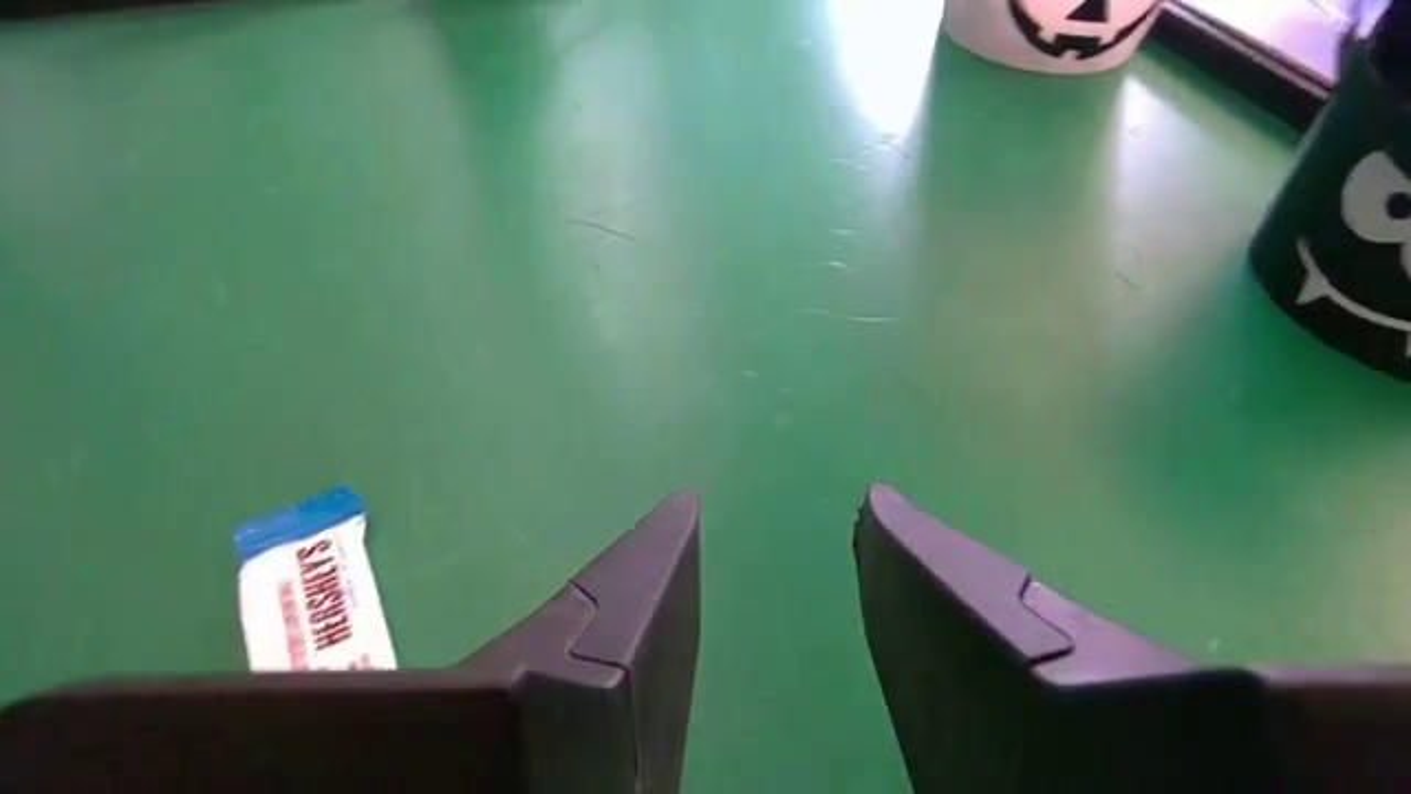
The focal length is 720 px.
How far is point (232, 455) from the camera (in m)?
0.218
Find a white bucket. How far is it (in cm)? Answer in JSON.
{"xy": [1054, 36], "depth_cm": 36.7}
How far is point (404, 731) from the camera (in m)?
0.035
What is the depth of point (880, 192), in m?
0.313
